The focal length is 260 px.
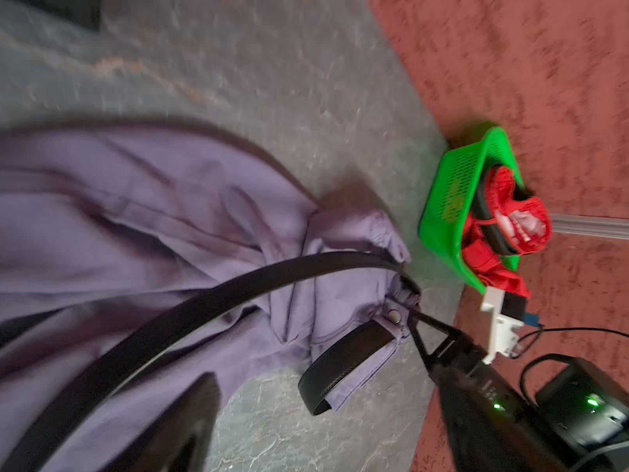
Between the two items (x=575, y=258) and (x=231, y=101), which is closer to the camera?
(x=231, y=101)

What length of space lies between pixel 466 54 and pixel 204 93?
385 mm

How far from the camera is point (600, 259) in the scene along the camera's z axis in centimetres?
57.6

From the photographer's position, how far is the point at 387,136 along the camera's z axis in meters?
0.425

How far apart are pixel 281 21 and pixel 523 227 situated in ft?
2.255

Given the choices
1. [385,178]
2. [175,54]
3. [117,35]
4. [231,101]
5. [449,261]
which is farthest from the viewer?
[449,261]

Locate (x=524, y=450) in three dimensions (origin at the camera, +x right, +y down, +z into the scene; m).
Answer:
(0.048, 0.046, 0.058)

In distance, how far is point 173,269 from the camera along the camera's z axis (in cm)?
23.9

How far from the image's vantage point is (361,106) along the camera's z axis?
0.381 metres

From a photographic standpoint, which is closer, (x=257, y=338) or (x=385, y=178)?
(x=257, y=338)

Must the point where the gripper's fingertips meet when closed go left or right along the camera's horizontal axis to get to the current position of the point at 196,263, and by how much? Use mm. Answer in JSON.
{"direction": "left", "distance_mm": 113}

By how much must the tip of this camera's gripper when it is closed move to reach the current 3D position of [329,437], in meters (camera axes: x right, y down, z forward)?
(0.021, 0.265, 0.348)

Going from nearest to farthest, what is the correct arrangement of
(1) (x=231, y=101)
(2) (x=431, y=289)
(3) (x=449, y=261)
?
(1) (x=231, y=101) → (3) (x=449, y=261) → (2) (x=431, y=289)

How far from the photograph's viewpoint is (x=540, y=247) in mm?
596

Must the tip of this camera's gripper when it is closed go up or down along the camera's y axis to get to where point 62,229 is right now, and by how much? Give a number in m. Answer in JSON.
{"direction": "up", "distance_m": 0.054}

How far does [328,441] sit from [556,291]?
0.623 m

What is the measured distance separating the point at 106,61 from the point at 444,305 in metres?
0.728

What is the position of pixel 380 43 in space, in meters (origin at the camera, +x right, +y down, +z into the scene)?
(0.100, -0.270, 0.387)

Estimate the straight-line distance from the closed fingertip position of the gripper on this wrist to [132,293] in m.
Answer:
0.196

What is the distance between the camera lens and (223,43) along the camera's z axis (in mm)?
258

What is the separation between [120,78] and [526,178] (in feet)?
2.379

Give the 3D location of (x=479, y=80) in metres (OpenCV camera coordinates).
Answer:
(0.271, -0.239, 0.416)

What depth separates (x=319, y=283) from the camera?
31.1 centimetres

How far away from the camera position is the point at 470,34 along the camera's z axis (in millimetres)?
360

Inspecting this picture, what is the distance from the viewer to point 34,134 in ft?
0.633

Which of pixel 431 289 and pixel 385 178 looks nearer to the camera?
pixel 385 178

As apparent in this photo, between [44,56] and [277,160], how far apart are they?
0.620 feet
